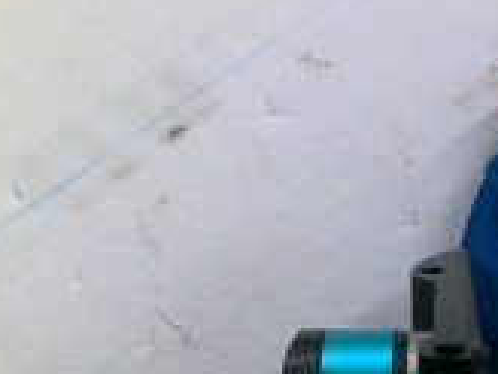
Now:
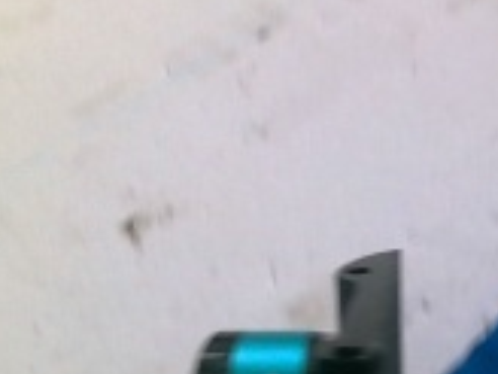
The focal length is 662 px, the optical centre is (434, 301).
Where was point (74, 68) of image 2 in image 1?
out of view
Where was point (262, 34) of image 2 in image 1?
[175, 130]
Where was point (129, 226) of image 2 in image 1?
out of view
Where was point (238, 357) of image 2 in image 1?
on the gripper
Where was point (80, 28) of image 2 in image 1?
out of view
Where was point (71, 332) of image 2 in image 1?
out of view
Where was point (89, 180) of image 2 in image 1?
out of view
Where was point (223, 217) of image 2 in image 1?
out of view
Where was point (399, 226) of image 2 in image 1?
out of view
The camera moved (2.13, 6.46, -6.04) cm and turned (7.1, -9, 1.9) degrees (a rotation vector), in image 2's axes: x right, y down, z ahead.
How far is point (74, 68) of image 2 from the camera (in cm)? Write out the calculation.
Same point in image 1: out of view, so can't triangulate
Depth by eye ≈ 19.4 cm
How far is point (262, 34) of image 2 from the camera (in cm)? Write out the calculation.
Same point in image 1: (175, 130)
Lens distortion: small
Without the rotation = (175, 130) rotated by (-7.1, 9, -1.9) degrees = (289, 228)
Disparity in y = 228 − 34 = 194 px
Pixels from centre = 228 − 301 = -73 px
Depth = (focal length × move down − pixels from centre × move ahead) / disparity = (662 × 6.46 − (-73) × (-6.04)) / 194 = (4276.52 − 440.92) / 194 = 3835.6 / 194 = 19.8 cm
